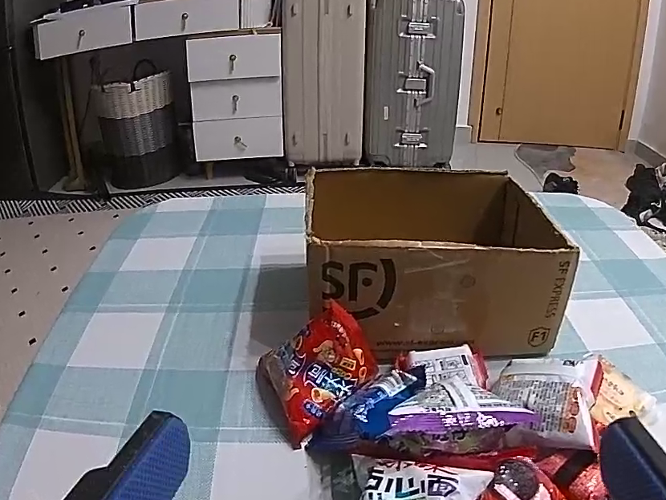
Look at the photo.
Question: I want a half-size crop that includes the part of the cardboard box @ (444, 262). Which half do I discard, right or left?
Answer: left

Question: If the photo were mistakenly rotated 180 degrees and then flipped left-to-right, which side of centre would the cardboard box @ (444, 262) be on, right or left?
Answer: right

